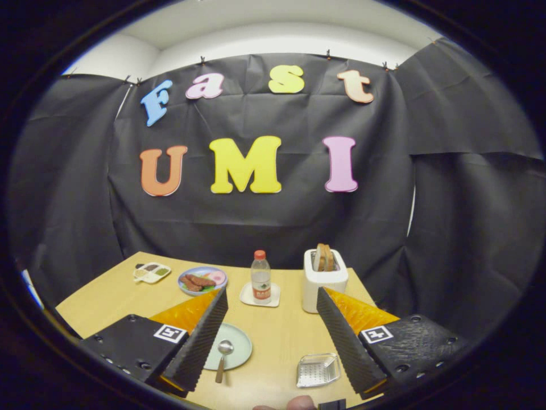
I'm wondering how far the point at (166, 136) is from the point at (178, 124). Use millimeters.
98 mm

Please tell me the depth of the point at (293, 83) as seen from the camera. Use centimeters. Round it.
76 cm

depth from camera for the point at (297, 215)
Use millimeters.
838 mm

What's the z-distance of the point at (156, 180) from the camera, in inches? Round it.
33 in

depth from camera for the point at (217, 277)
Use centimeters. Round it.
66 cm

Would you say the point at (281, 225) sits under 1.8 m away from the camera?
yes

